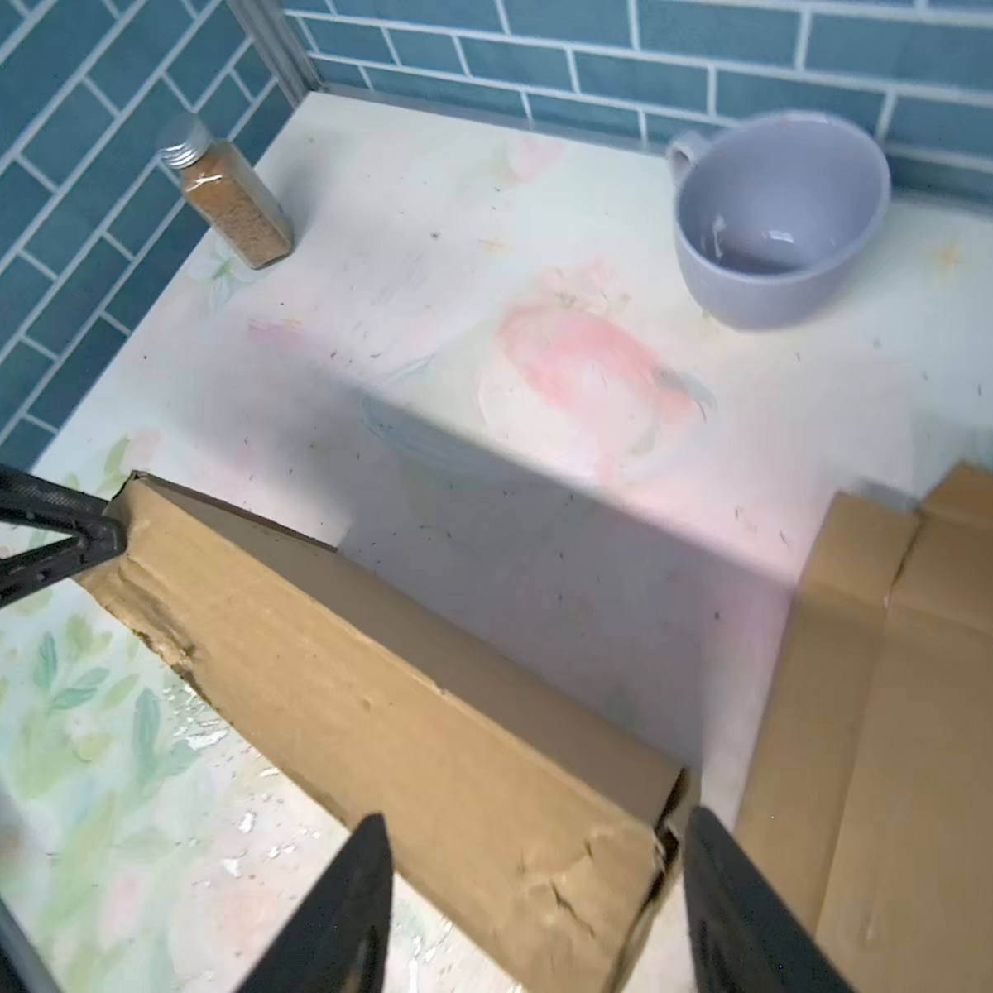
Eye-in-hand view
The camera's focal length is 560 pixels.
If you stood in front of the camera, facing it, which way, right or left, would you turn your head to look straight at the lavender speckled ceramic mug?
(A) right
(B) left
(B)

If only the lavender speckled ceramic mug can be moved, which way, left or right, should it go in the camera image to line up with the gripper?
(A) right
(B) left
(B)

